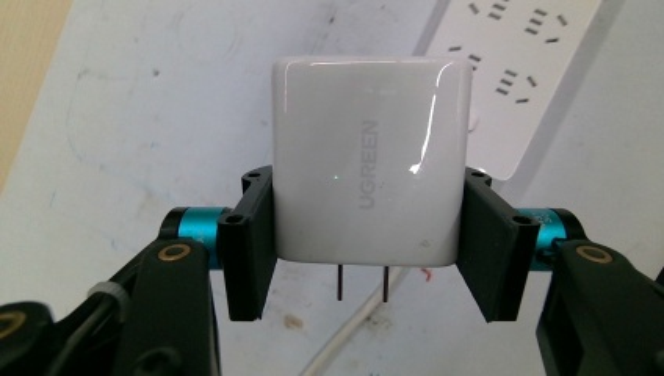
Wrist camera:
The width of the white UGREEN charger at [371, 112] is 0.052 meters.
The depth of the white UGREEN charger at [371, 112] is 0.090 meters.
